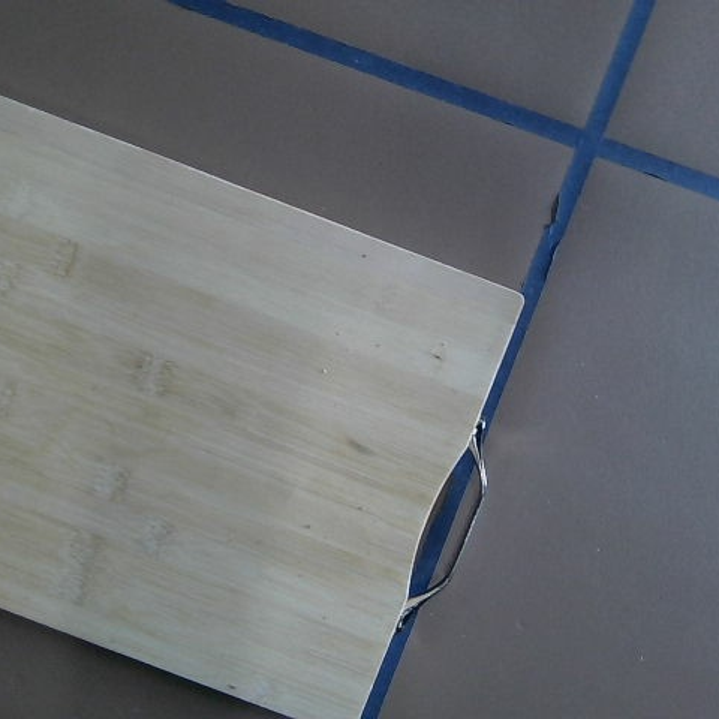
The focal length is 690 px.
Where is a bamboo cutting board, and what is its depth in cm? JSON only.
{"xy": [168, 420], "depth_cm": 34.7}
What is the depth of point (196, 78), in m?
0.353
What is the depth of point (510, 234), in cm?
35.3
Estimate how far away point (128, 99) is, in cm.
35.4
